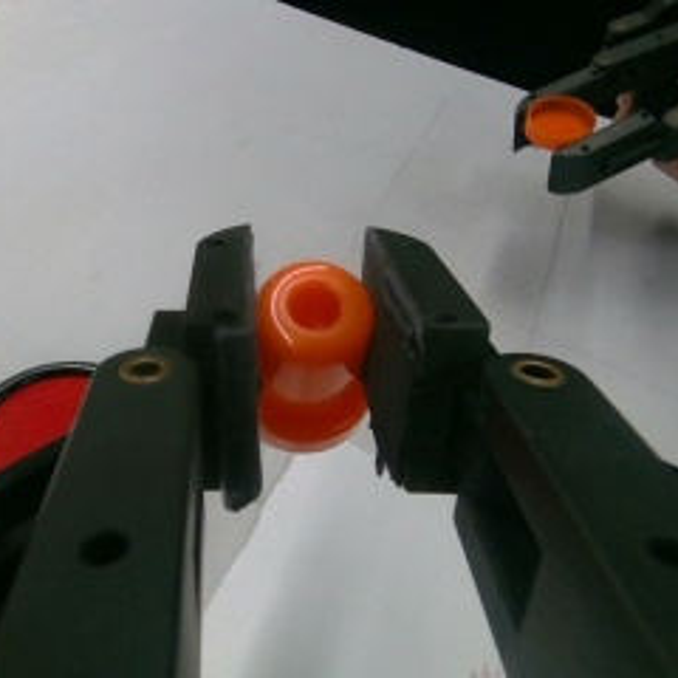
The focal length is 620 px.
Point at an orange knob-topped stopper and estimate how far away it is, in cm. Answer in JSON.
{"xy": [312, 300], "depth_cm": 9.8}
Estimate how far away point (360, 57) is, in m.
0.437
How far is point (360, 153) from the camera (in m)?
0.355
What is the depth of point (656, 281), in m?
0.322
